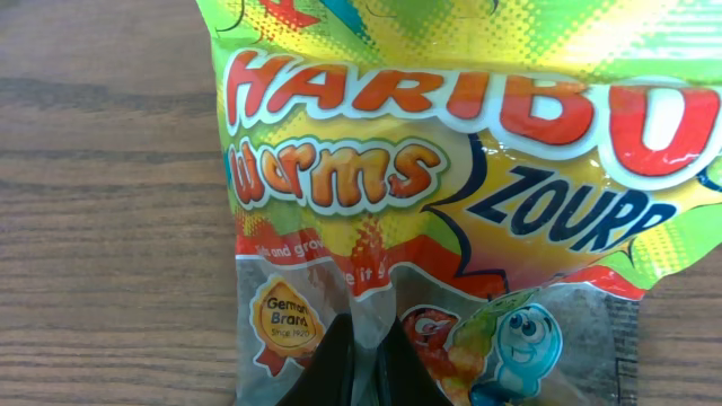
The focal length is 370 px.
Pixel (47, 265) sits 13.4 cm from the camera.
Measured from the camera, the farther of pixel (574, 344) and pixel (65, 318) is pixel (65, 318).
Pixel (49, 124) has a depth from the camera of 14.0 cm.
The camera sees pixel (159, 380) at a depth of 12.4 cm.
Pixel (143, 139) has a depth from the camera of 13.4 cm.
From the lens, pixel (99, 60) is about 14.0 cm away.
